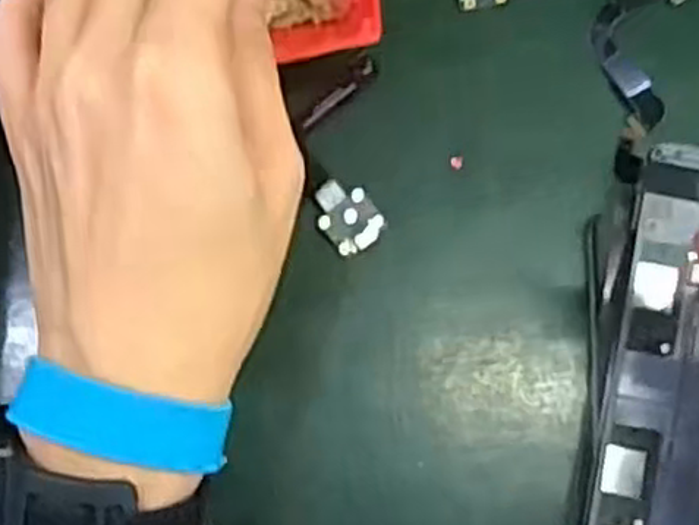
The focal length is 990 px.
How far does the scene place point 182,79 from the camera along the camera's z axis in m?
0.246

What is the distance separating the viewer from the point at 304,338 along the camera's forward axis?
0.374 meters

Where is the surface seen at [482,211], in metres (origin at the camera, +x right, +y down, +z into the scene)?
(0.051, -0.019, 0.385)

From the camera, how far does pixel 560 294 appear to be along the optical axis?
0.378 metres

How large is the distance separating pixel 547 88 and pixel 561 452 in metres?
0.141

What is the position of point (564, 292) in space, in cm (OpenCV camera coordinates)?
(8.2, 1.2, 37.8)

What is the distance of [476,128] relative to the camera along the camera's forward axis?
15.45 inches

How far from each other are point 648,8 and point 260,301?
0.715ft

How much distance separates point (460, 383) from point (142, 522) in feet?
0.481

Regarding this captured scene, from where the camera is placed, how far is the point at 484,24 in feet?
1.313

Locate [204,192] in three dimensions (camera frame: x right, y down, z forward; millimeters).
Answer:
(-37, -17, 254)

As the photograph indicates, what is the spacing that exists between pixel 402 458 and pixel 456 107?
13.8cm

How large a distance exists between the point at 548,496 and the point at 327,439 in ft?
0.279

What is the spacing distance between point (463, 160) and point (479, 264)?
42 millimetres

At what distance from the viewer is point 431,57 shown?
39.7cm

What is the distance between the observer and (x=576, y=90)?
394 mm

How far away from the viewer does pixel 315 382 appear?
37.2cm

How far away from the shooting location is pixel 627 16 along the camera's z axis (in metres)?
0.401
